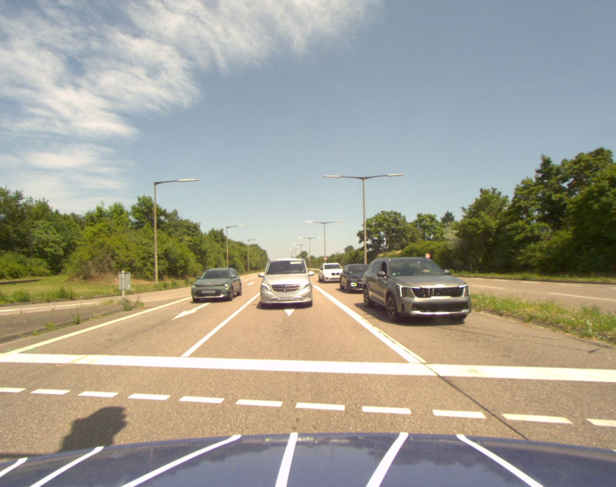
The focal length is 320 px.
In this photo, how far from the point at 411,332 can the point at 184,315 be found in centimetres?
775

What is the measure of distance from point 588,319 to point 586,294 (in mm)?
8359

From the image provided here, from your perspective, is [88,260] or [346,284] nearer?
[346,284]

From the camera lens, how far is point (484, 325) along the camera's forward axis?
8132mm

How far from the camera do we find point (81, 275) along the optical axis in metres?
29.8

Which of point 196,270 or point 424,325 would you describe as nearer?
point 424,325

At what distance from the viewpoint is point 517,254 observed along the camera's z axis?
29884 mm

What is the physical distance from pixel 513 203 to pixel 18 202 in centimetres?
6360

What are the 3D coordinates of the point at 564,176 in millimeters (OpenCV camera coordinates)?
(21617, -5504, 29101)

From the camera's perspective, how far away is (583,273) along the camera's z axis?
81.3 feet

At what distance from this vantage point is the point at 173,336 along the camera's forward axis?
7.76 meters

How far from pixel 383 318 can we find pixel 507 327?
308 centimetres

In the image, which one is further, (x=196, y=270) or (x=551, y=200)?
(x=196, y=270)

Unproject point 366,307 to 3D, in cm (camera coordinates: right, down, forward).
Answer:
(197, 223, 1110)

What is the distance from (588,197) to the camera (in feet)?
74.1

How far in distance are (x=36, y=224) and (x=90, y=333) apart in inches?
2181

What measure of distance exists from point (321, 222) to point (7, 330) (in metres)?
50.1

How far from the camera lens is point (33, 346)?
276 inches

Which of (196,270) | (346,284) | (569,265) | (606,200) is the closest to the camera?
(346,284)

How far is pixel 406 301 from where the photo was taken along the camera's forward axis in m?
7.82

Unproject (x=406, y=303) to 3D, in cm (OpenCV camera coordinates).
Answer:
(234, 146, 777)

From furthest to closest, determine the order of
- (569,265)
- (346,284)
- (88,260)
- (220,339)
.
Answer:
(88,260)
(569,265)
(346,284)
(220,339)

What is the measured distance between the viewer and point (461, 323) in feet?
27.0
